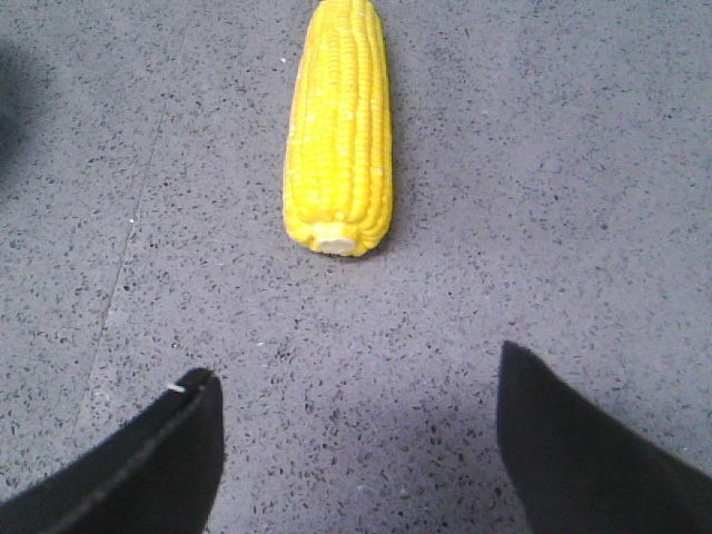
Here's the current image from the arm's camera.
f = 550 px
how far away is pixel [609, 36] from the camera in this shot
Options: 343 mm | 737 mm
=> 343 mm
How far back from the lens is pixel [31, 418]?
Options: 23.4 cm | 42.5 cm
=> 23.4 cm
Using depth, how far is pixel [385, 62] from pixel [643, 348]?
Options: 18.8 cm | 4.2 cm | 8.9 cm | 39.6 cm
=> 18.8 cm
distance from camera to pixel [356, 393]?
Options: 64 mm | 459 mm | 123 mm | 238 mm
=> 238 mm
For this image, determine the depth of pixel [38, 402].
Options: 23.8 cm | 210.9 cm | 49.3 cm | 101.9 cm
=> 23.8 cm
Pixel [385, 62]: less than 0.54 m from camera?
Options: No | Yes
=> Yes
